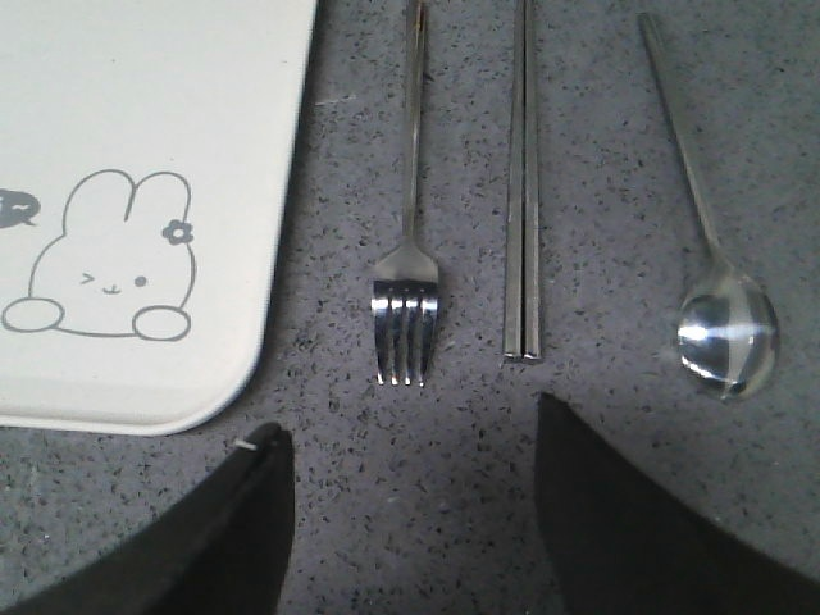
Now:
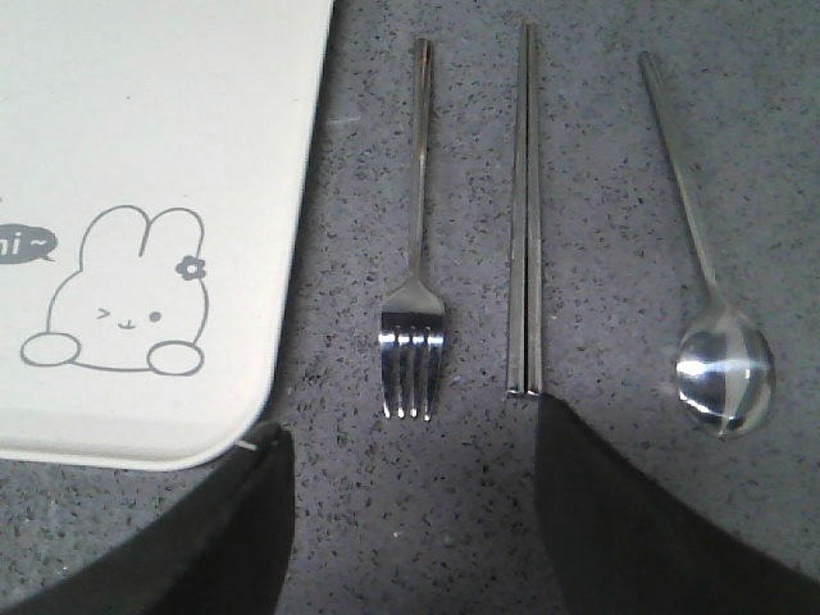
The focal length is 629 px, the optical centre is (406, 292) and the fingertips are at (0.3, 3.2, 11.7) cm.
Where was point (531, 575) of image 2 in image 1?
[529, 541]
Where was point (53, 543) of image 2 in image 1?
[34, 511]
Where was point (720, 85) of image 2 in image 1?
[722, 46]
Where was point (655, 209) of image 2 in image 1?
[655, 172]
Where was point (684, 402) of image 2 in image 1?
[686, 367]
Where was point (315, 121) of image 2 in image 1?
[306, 82]
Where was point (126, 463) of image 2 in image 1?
[110, 428]
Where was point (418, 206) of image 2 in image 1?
[411, 169]
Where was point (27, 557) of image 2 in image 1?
[7, 526]
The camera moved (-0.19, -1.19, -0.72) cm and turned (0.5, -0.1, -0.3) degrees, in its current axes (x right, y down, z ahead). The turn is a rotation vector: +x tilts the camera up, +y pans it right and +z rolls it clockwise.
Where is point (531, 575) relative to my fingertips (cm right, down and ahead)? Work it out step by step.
Same point in image 1: (529, 541)
Lens distortion: small
Corrected for the turn = (529, 541) rotated by (-0.5, 0.1, 0.3) degrees = (529, 548)
Parallax in y = 548 - 575 = -27 px
Pixels from centre = 548 - 292 = 256 px
Depth = (focal length * move down - pixels from centre * move ahead) / parallax = (629 * (-1.19) - 256 * (-0.72)) / (-27) = (-748.51 - (-184.32)) / (-27) = -564.19 / (-27) = 20.9 cm
Right of the camera = (x - centre x) * depth / focal length = (531 - 406) * 20.9 / 629 = 4.2 cm
Down from the camera = (y - centre y) * depth / focal length = (575 - 292) * 20.9 / 629 = 9.4 cm
From the fingertips = (right, down, depth) - fingertips = (4.2, 9.4, 20.9) - (0.3, 3.2, 11.7) = (3.9, 6.2, 9.2) cm
Would closing now pinch that exact spot? no
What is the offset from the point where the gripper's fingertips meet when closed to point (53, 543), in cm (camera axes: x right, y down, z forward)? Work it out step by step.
Same point in image 1: (34, 511)
Lens distortion: small
Corrected for the turn = (34, 511) rotated by (-0.5, 0.1, 0.3) degrees = (33, 515)
Parallax in y = 515 - 543 = -28 px
Pixels from centre = 515 - 292 = 223 px
Depth = (focal length * move down - pixels from centre * move ahead) / parallax = (629 * (-1.19) - 223 * (-0.72)) / (-28) = (-748.51 - (-160.56)) / (-28) = -587.95 / (-28) = 21.0 cm
Right of the camera ~ -11.6 cm
Down from the camera ~ 8.3 cm
From the fingertips = (right, down, depth) - fingertips = (-11.6, 8.3, 21.0) - (0.3, 3.2, 11.7) = (-11.9, 5.1, 9.3) cm
Would closing now pinch that exact spot? no
